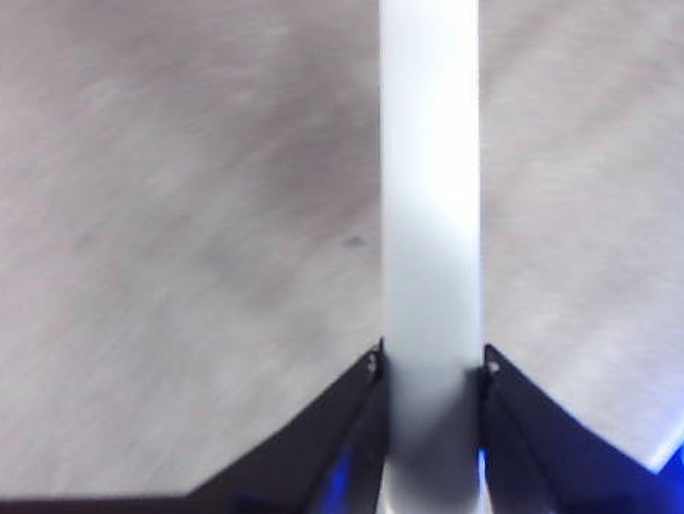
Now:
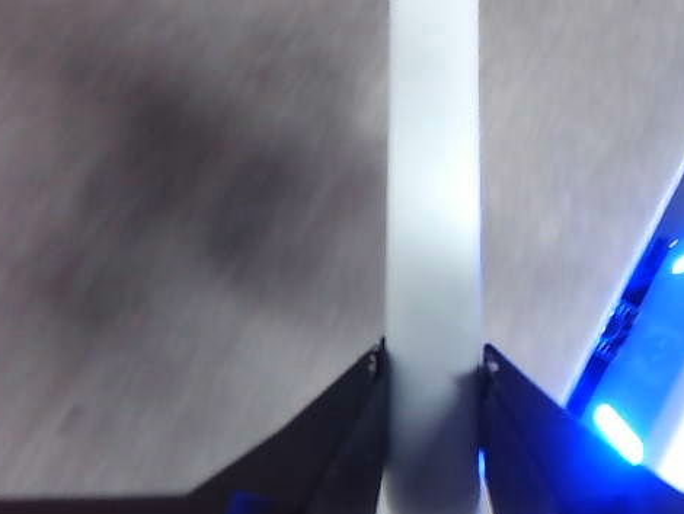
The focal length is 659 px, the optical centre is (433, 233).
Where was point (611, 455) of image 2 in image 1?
on the gripper
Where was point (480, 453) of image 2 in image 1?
moved
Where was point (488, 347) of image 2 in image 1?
on the gripper
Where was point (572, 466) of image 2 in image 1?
on the gripper
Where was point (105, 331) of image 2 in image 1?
hidden
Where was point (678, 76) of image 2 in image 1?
out of view
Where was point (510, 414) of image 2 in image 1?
on the gripper
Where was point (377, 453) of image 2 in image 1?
on the gripper
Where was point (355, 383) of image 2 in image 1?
on the gripper
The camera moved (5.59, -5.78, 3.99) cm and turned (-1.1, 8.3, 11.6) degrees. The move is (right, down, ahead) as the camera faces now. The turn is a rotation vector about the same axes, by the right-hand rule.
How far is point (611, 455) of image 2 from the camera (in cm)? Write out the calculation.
In image 1: it moves with the camera, so can't triangulate
Depth by eye ≈ 8.8 cm
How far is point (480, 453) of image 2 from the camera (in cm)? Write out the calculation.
In image 1: it moved, so can't triangulate
Depth by eye ≈ 11.8 cm
